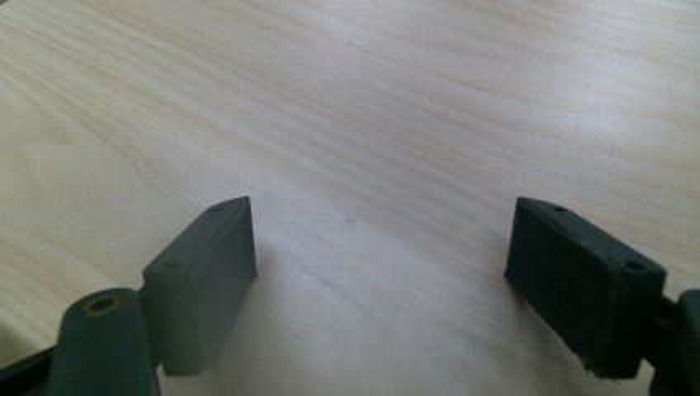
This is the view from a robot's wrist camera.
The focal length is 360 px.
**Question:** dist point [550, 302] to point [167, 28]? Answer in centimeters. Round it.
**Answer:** about 18 cm

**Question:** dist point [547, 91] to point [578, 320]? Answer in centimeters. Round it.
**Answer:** about 10 cm

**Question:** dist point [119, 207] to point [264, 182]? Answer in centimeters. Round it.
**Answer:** about 5 cm

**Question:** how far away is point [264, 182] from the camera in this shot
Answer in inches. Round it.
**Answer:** about 5 in

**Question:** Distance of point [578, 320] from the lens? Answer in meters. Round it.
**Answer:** about 0.07 m

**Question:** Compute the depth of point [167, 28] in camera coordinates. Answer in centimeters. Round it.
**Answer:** about 16 cm

